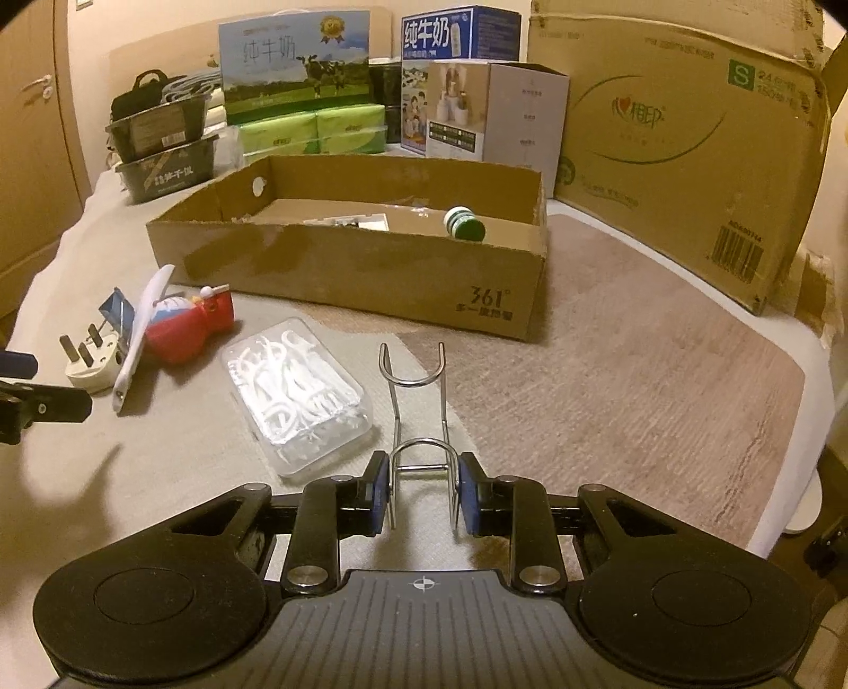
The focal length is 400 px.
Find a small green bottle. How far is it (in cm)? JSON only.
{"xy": [465, 224], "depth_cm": 34.3}
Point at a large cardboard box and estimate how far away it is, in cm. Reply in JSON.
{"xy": [683, 142], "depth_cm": 30.2}
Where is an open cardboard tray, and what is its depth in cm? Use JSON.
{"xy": [370, 270], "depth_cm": 25.5}
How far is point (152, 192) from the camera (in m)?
0.539
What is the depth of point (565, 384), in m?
0.236
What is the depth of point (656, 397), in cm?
22.7
